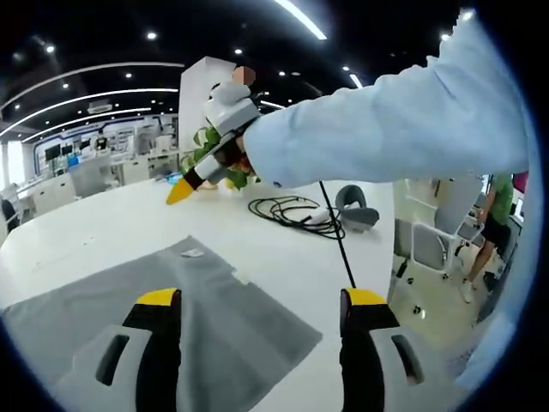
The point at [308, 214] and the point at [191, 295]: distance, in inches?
16.6 inches
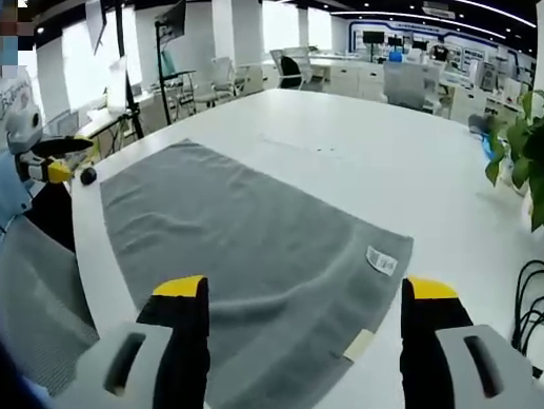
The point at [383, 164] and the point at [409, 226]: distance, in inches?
7.6 inches
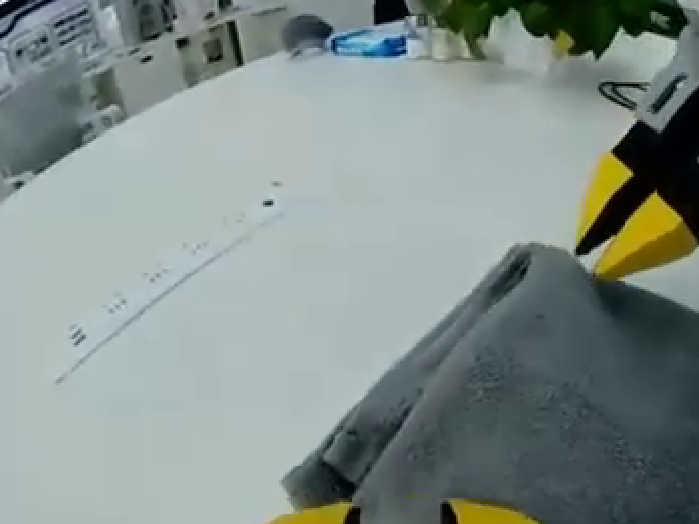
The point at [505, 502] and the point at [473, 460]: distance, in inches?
0.8 inches
